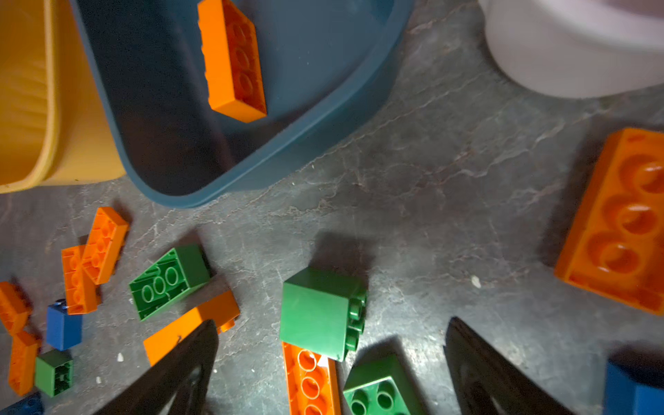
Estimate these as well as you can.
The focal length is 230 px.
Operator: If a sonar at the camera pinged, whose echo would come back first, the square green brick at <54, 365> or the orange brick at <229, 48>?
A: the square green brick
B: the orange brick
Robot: B
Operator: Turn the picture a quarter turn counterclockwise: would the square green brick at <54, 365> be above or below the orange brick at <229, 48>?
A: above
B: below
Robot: B
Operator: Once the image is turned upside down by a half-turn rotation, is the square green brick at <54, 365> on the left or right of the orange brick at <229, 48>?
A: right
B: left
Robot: A
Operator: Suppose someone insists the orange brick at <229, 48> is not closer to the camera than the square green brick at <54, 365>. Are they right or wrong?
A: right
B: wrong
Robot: B
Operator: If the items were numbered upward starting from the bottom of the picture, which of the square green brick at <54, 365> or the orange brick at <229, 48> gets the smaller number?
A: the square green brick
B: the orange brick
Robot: A
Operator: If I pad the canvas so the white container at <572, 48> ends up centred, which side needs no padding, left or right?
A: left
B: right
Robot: A
